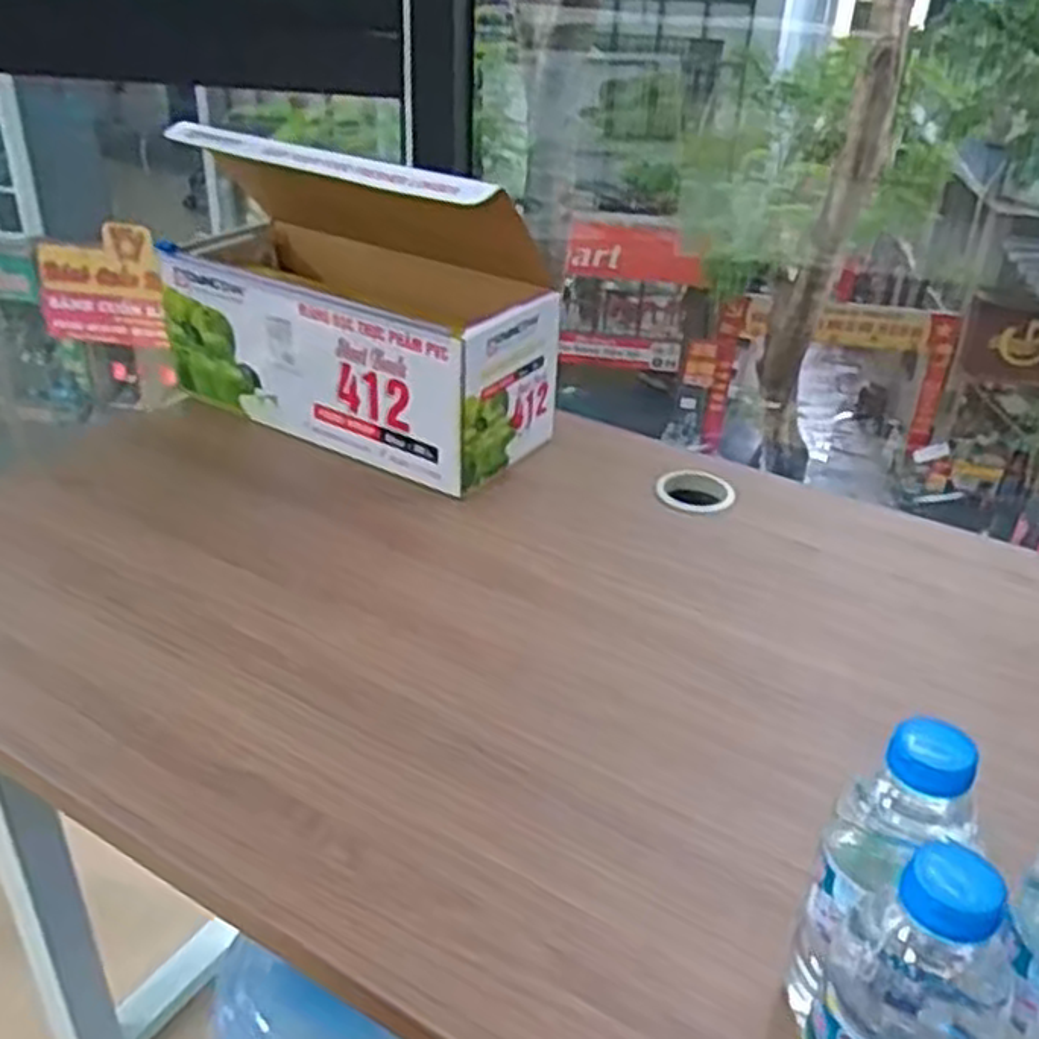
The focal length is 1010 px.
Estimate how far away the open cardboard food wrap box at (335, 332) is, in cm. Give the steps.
Edge pixels: (164, 309), (562, 309)
True size ≈ 35.5 cm
Apparent size = 562 − 164 = 398 px
Distance from the camera = focal length × true size ÷ apparent size = 1010 × 35.5 ÷ 398 = 90.1 cm
